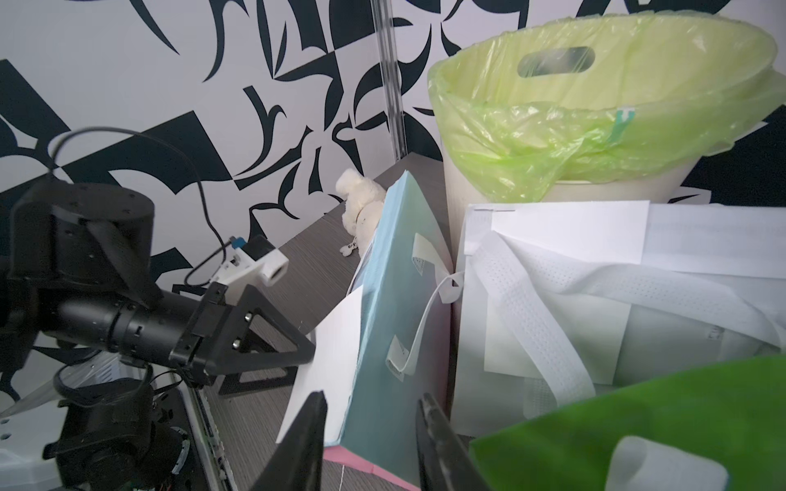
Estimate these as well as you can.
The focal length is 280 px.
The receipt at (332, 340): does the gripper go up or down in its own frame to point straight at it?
It's down in the gripper's frame.
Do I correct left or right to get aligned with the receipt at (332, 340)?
Should be left.
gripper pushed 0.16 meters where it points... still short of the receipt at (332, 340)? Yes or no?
No
